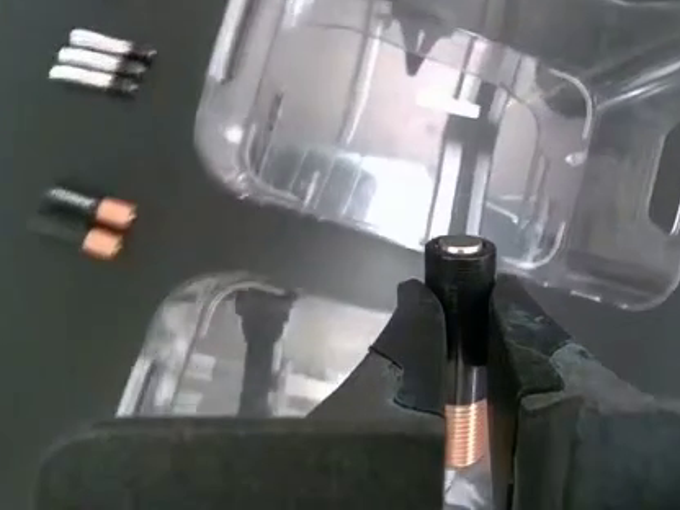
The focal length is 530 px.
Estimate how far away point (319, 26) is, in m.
0.349
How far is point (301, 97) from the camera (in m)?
0.346
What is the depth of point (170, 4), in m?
0.332
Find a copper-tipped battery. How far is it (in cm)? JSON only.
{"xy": [105, 210], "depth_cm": 31.6}
